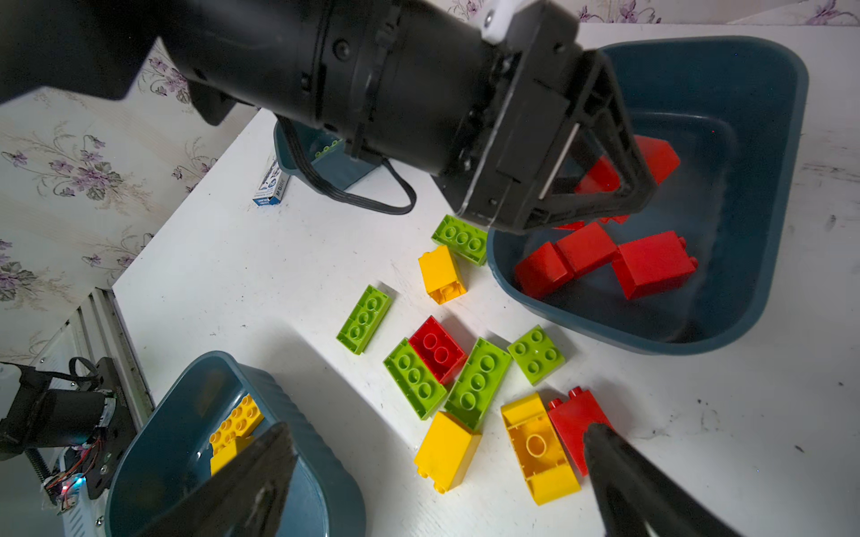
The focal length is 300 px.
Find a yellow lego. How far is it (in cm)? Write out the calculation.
Pixel: (548, 472)
Opposite edges: (517, 457), (559, 440)
Size in the image = √((559 − 517)² + (457 − 440)²) = 45 px
Physical size ≈ 3.1 cm
Distance = focal length × physical size / size in the image = 300 × 3.1 / 45 = 20.7 cm
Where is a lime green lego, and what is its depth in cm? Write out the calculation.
Pixel: (422, 388)
Opposite edges: (401, 389), (427, 368)
Size in the image = √((427 − 401)² + (389 − 368)²) = 33 px
Physical size ≈ 3.0 cm
Distance = focal length × physical size / size in the image = 300 × 3.0 / 33 = 27.3 cm
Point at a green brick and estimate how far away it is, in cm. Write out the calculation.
Pixel: (488, 362)
Opposite edges: (459, 375), (495, 393)
Size in the image = √((495 − 459)² + (393 − 375)²) = 40 px
Physical size ≈ 3.3 cm
Distance = focal length × physical size / size in the image = 300 × 3.3 / 40 = 24.8 cm
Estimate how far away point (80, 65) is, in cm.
8.0
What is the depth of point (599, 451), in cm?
8.2
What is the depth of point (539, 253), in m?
0.258
